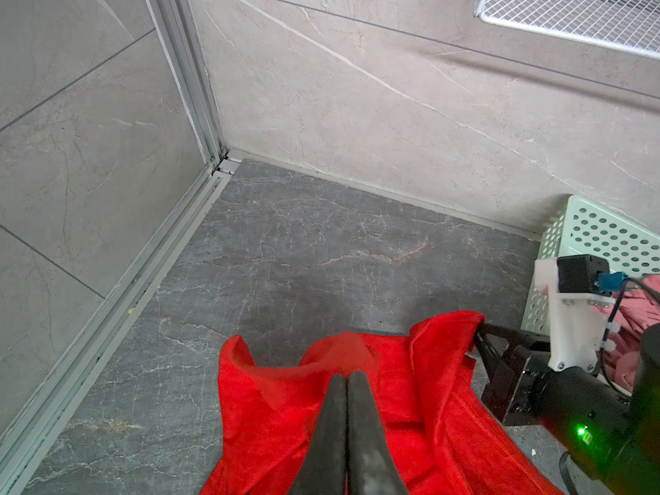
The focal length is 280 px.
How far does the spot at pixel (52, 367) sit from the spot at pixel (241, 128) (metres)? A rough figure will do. 0.40
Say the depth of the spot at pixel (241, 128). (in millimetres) 493
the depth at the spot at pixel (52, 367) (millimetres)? 368
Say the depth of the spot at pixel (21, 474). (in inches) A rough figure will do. 11
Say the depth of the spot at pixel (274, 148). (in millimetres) 504
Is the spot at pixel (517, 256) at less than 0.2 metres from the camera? Nope.
